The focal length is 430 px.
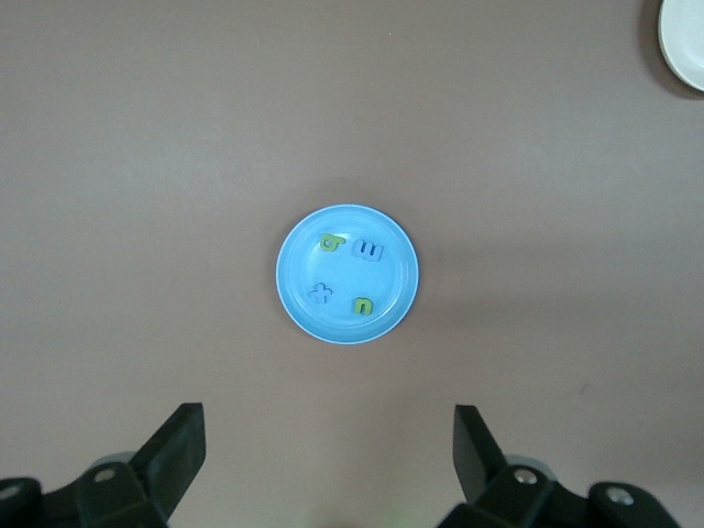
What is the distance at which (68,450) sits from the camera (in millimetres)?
650

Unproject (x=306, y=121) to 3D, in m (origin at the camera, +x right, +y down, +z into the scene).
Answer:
(-0.068, -0.203, 0.587)

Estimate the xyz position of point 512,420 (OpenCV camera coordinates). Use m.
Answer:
(0.246, 0.239, 0.666)

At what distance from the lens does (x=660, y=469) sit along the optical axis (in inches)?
27.31

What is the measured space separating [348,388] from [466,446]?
53.4cm

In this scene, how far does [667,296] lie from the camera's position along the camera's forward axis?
64.4cm

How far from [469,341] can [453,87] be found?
36.7cm

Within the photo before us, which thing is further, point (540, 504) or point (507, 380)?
point (507, 380)

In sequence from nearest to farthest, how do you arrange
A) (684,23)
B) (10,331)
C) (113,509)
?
(113,509) → (684,23) → (10,331)

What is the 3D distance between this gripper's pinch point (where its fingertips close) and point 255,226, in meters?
0.478

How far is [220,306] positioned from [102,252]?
0.599 ft

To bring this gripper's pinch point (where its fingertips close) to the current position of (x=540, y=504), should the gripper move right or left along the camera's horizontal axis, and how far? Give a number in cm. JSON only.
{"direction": "right", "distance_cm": 5.2}

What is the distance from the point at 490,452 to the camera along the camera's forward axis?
0.385 ft

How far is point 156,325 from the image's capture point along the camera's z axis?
24.59 inches

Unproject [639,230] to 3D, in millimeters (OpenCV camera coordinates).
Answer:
(421, -57, 627)

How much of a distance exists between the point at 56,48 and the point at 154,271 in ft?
1.043

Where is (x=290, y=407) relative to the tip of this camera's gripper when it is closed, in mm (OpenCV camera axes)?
(-88, 150, 487)

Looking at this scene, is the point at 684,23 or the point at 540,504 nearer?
the point at 540,504

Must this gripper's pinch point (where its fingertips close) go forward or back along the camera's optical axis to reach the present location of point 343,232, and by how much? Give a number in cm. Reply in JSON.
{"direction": "forward", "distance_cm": 44.3}

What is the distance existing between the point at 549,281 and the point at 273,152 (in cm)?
44.4

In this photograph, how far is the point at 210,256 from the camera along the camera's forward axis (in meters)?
0.612

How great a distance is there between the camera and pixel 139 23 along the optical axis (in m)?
0.560

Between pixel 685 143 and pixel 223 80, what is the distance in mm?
660

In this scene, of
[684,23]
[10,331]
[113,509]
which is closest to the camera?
[113,509]

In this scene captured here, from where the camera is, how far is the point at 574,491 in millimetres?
692

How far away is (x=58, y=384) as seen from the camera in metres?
0.633
